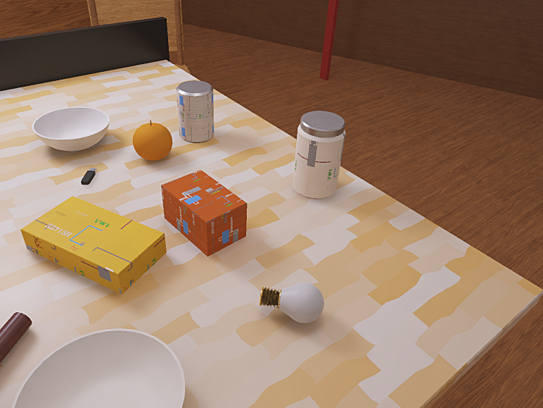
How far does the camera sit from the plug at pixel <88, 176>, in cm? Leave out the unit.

83.0

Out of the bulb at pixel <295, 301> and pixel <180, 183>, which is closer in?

bulb at pixel <295, 301>

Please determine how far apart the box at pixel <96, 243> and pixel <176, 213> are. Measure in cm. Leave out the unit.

12.8

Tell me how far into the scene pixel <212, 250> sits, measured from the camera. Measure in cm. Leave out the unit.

68.9

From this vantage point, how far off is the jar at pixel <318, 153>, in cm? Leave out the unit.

76.5

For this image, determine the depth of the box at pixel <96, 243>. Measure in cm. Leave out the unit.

64.3

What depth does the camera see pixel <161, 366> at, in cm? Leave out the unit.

51.5

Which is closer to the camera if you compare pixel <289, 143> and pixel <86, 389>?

pixel <86, 389>

